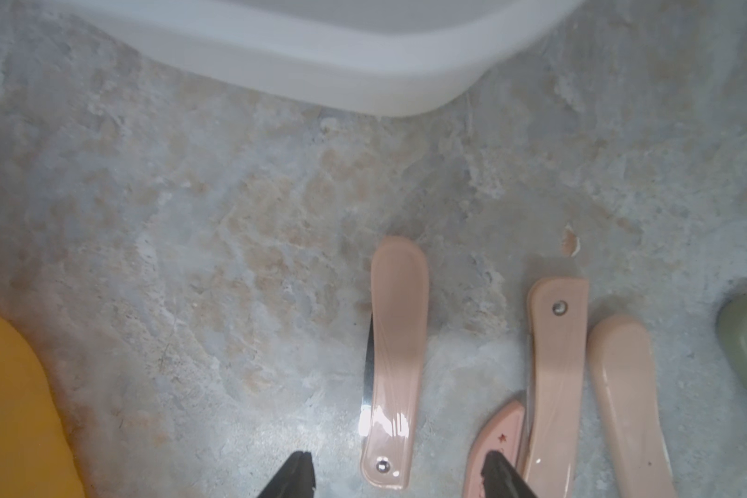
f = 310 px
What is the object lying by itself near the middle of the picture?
A pink folding knife
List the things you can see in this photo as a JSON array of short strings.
["pink folding knife", "pink handled item with a rivet", "pink rounded handle", "small pink curved piece", "smooth white object", "yellow object", "green object", "dark gripper tips", "mottled grey surface"]
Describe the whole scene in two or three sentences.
The camera looks down on a mottled grey, stone-like surface where several glossy pink items lie, including one that looks like a folding knife near the middle and a group to its right. A smooth white object crosses the top, with parts of a yellow object and a green object at the sides. Two dark gripper tips show at the bottom edge.
my fingertips and the glossy salmon-pink folded knife at 396,358, less than 0.83 inches apart?
No
